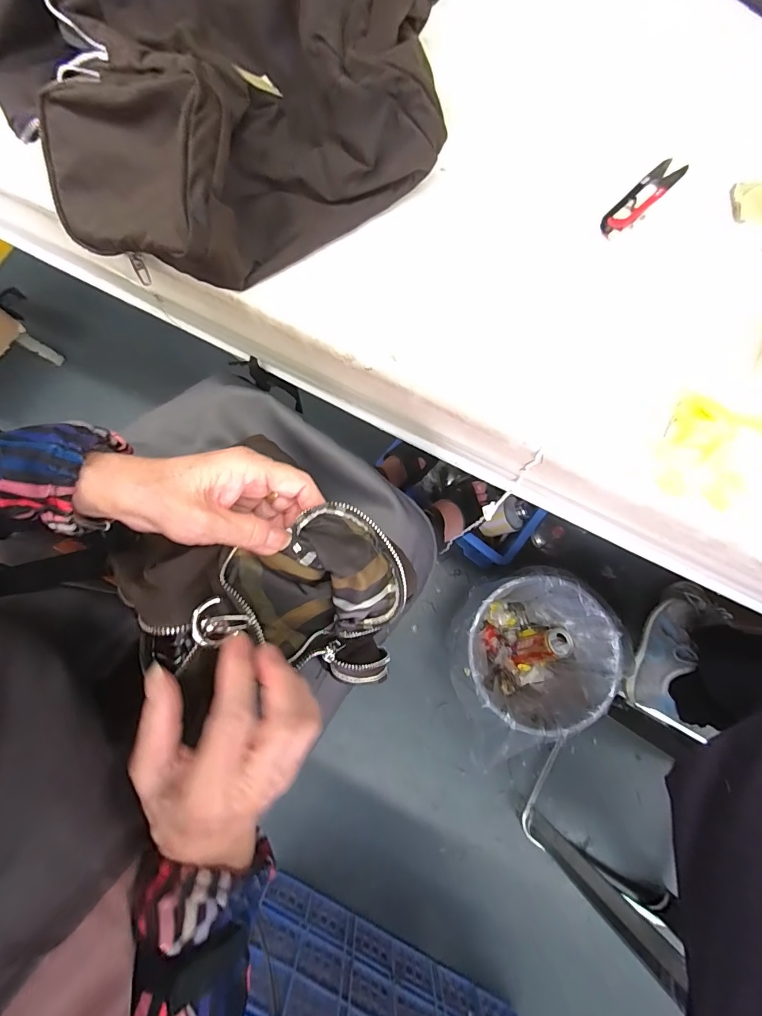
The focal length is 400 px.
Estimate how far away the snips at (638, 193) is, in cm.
32.8
